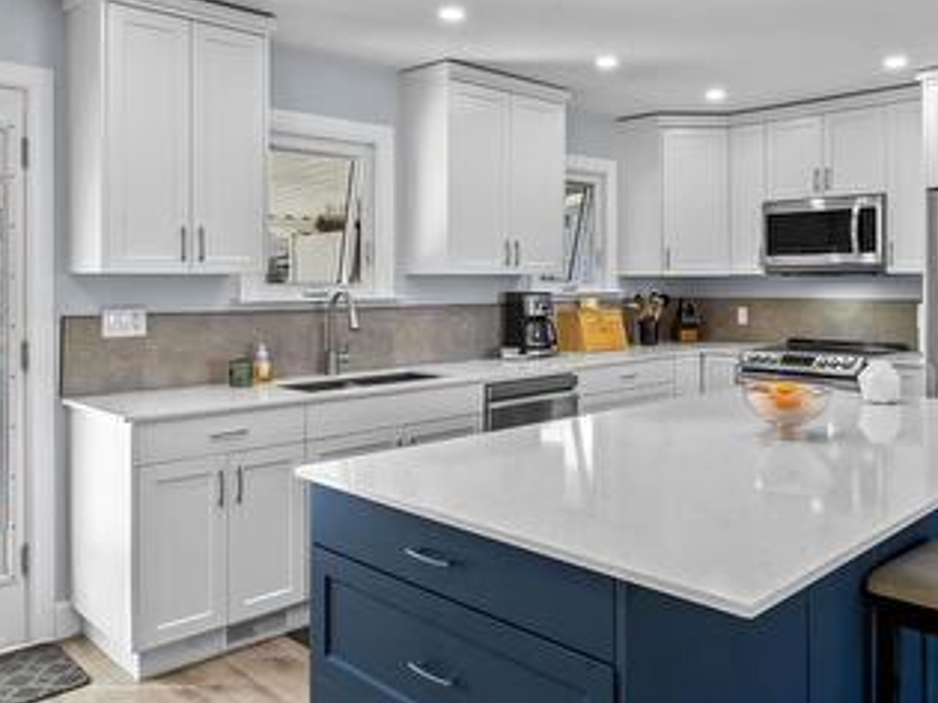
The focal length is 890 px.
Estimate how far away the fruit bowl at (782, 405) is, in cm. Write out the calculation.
Endpoints: (746, 397), (827, 397)
Physical span ≈ 23.0 cm
Span in pixels = 827 - 746 = 81 px
Distance from the camera = focal length · physical span / span in pixels = 890 · 23.0 / 81 = 252.7 cm
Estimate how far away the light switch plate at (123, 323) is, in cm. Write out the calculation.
Endpoints: (100, 324), (147, 322)
Physical span ≈ 18.8 cm
Span in pixels = √((147 - 100)² + (324 - 322)²) = 47 px
Distance from the camera = focal length · physical span / span in pixels = 890 · 18.8 / 47 = 356.0 cm
